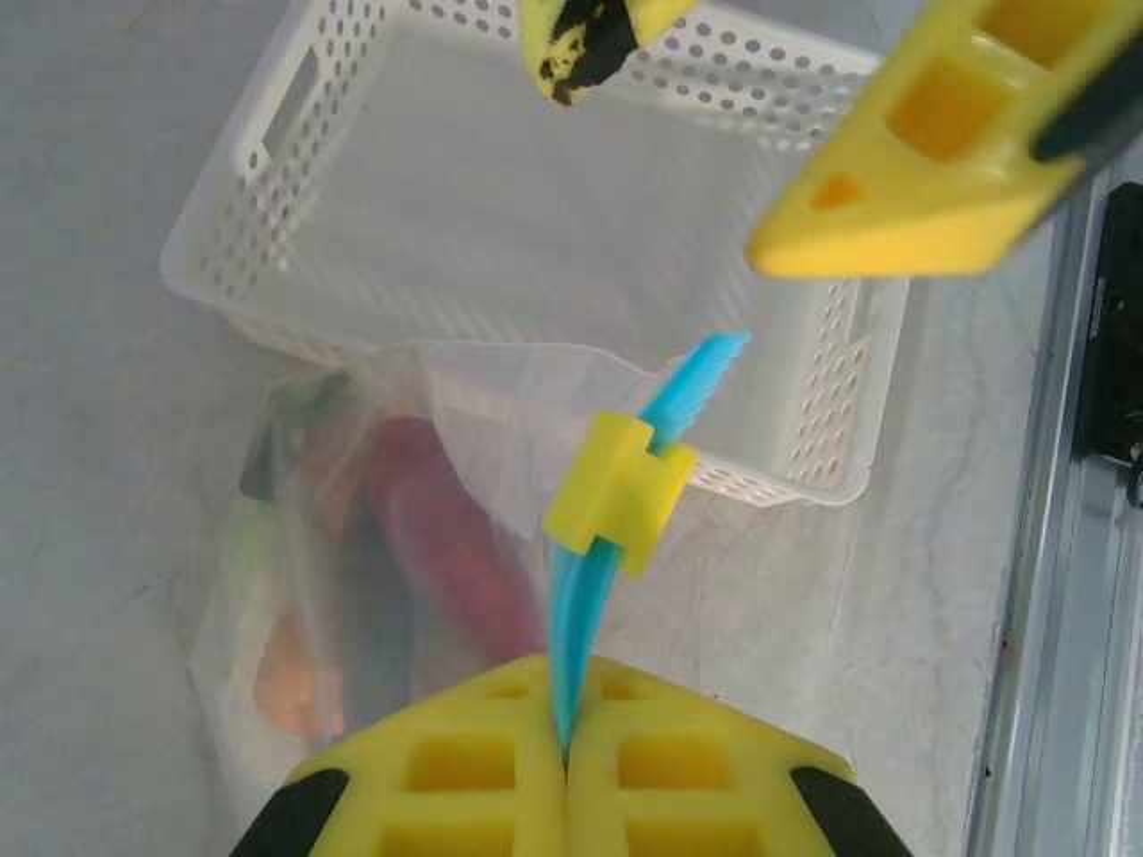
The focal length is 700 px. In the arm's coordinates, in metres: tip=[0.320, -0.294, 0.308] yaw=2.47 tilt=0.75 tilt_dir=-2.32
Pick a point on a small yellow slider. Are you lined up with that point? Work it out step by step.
Small yellow slider: pixel (617, 491)
Spot straight below the gripper: (524, 656)
Gap right in the image ≈ 0.003 m
Gap up in the image ≈ 0.020 m
Image right, in the arm's axes = (cos(yaw), sin(yaw)) = (cos(2.47), sin(2.47)) = (-0.783, 0.622)
Image up, in the arm's axes = (-sin(yaw), cos(yaw)) = (-0.622, -0.783)
Move = gap right × image right + gap up × image up = 0.003 × (-0.783, 0.622) + 0.020 × (-0.622, -0.783) = (-0.015, -0.014) m
New position = tip + move = (0.320, -0.294) + (-0.015, -0.014) = (0.305, -0.308) m
Length of the move = √((-0.015)² + (-0.014)²) = 0.021 m
Lined up (within 0.02 m)? 0.021 ≥ 0.02, so no
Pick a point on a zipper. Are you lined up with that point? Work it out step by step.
Zipper: pixel (581, 607)
Spot straight below the gripper: (524, 656)
Gap right in the image ≈ 0.000 m
Gap up in the image ≈ 0.010 m
Image right, in the arm's axes = (cos(yaw), sin(yaw)) = (cos(2.47), sin(2.47)) = (-0.783, 0.622)
Image up, in the arm's axes = (-sin(yaw), cos(yaw)) = (-0.622, -0.783)
Move = gap right × image right + gap up × image up = 0.000 × (-0.783, 0.622) + 0.010 × (-0.622, -0.783) = (-0.006, -0.008) m
New position = tip + move = (0.320, -0.294) + (-0.006, -0.008) = (0.314, -0.302) m
Length of the move = √((-0.006)² + (-0.008)²) = 0.010 m
Lined up (within 0.02 m)? 0.010 < 0.02, so yes
